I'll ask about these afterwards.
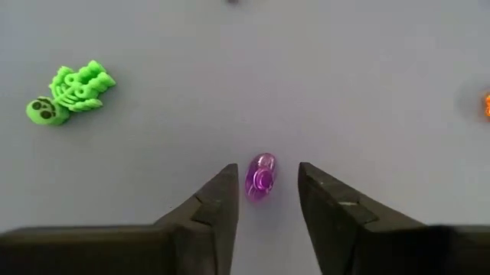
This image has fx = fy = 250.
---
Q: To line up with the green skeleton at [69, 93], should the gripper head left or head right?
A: left
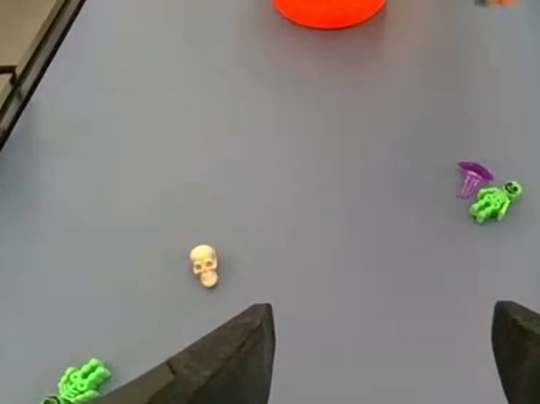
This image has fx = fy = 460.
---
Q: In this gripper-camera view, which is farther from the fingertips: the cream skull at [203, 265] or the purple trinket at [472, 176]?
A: purple trinket
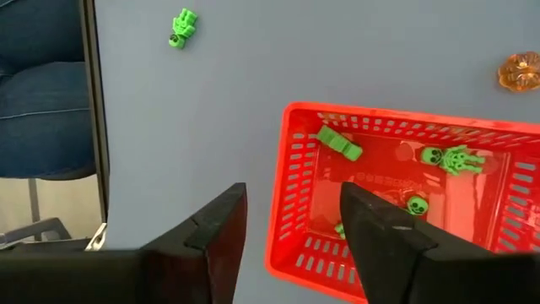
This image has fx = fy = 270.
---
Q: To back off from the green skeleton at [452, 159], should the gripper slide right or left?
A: left
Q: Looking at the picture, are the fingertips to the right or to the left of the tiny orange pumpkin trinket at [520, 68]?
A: left
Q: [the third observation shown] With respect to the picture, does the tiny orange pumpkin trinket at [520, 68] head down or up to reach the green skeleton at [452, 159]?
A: down
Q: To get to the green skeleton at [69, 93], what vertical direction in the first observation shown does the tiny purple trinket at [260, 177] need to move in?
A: up
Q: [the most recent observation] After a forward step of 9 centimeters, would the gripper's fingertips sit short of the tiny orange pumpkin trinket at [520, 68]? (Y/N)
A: N
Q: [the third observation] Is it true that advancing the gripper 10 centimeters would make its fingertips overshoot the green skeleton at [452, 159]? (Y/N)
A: Y
